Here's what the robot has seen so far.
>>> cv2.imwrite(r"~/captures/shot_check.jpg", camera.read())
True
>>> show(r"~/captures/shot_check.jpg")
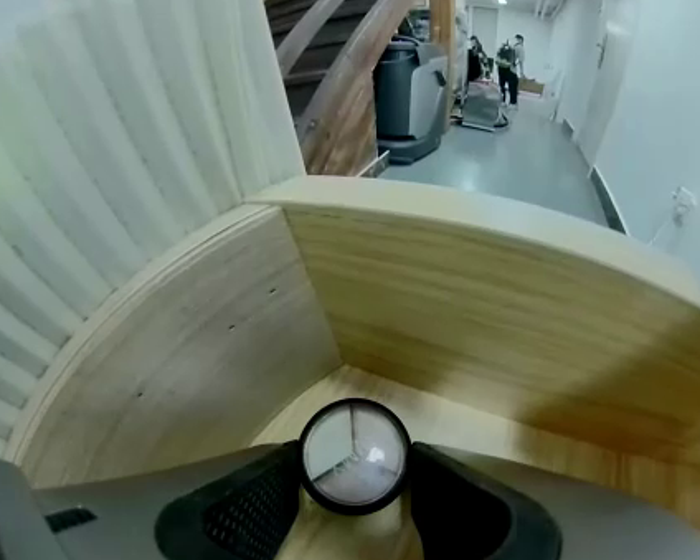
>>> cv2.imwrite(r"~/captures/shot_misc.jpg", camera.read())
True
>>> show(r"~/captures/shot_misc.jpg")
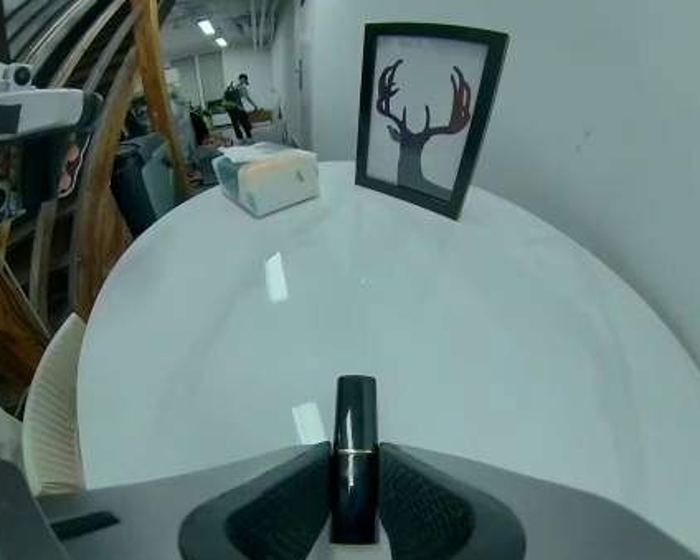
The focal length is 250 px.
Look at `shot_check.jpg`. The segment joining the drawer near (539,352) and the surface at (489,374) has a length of 2.5 centimeters.
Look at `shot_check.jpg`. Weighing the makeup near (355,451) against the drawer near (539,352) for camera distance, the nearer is the drawer.
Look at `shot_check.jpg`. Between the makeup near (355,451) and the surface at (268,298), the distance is 7.1 centimeters.
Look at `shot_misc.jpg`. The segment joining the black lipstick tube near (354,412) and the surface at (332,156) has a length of 194.2 centimeters.
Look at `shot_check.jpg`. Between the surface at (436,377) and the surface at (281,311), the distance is 7.3 centimeters.
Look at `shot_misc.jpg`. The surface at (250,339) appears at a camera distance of 15.6 centimeters.
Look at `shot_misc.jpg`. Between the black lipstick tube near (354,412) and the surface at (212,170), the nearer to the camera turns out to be the black lipstick tube near (354,412).
